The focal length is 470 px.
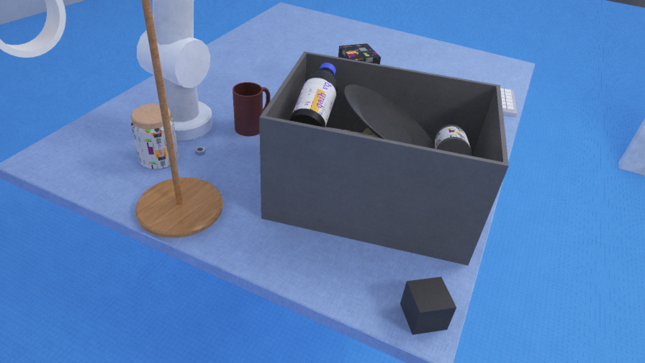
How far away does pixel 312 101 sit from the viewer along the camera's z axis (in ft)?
2.578

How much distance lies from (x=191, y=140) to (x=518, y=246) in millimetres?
1321

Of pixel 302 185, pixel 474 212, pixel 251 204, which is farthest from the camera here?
pixel 251 204

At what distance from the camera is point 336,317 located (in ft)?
2.361

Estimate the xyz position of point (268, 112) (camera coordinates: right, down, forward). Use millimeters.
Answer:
(-86, -110, 753)

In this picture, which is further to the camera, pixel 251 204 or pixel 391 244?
pixel 251 204

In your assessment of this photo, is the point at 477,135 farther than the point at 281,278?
Yes

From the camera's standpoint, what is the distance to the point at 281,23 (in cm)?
160.6

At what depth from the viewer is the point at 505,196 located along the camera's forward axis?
6.609 feet

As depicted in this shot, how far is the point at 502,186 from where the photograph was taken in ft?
6.781

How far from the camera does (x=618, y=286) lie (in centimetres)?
167.0

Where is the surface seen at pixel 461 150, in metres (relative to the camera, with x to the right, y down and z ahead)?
(0.226, -0.051, 0.761)

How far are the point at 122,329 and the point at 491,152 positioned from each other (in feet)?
3.879

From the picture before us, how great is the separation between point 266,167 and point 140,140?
11.46 inches

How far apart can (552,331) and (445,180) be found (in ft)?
3.514

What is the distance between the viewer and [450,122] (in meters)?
0.940

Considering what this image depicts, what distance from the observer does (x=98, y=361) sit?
132.3cm
